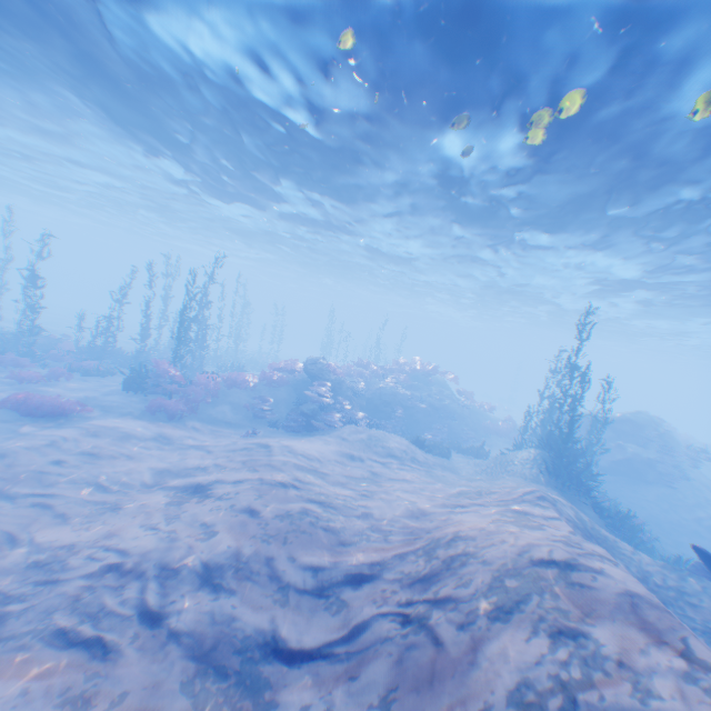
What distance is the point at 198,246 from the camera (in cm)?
5075

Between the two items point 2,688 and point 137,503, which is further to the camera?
point 137,503

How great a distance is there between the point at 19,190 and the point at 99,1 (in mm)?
43636

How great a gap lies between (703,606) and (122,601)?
433 inches

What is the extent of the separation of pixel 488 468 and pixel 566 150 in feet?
41.3

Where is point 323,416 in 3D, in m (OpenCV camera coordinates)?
(-1.53, 2.92, 17.16)

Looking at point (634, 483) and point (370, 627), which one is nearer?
point (370, 627)

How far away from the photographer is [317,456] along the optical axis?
12.9 m

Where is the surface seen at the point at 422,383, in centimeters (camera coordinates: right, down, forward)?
(523, 220, 2764)

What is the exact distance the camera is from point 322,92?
11172mm

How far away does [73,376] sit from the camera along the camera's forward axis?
59.8ft

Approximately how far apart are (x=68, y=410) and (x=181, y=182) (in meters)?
16.8

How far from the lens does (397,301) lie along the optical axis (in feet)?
207

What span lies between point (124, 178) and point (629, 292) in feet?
121

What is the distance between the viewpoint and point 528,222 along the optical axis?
56.9 ft

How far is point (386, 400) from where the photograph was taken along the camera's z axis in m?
22.3

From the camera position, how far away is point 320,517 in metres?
8.14

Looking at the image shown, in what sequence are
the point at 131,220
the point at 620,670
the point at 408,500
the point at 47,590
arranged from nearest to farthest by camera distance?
the point at 620,670 < the point at 47,590 < the point at 408,500 < the point at 131,220

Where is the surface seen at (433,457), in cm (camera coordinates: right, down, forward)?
(394, 511, 1788)

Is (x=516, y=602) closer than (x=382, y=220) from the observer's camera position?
Yes

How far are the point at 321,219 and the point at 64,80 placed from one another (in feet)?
45.9

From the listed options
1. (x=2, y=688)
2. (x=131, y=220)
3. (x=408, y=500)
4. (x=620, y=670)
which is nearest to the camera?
(x=620, y=670)

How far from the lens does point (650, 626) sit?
395 cm
